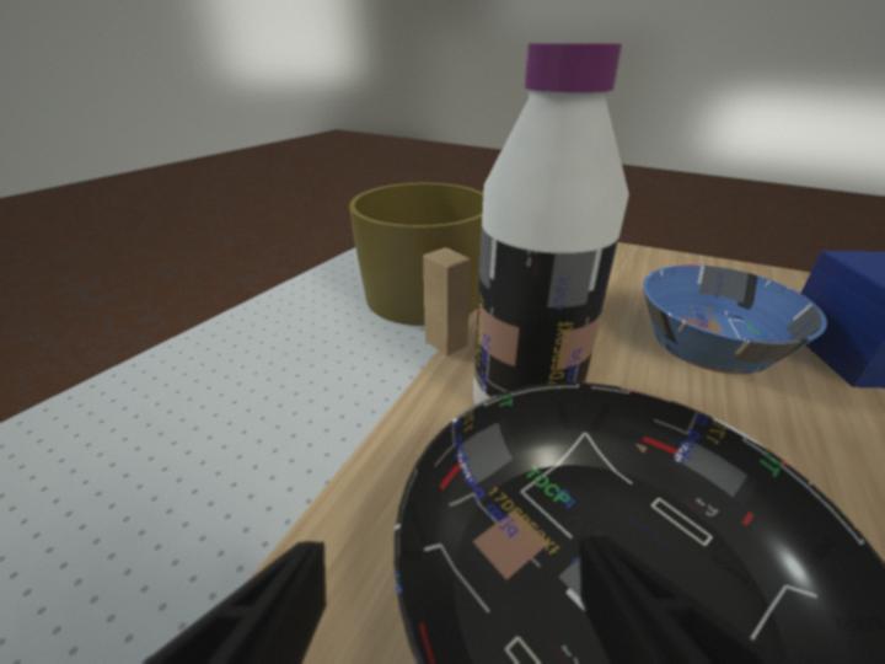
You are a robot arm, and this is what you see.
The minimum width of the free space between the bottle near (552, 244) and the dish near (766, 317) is 6 cm.
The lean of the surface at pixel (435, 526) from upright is 44°.
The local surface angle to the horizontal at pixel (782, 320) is 65°.
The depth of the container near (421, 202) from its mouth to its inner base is 6 cm.
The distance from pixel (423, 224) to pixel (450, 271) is 12 cm.
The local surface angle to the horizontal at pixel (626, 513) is 0°.
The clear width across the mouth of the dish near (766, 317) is 9 cm.
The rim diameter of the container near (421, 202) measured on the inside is 8 cm.
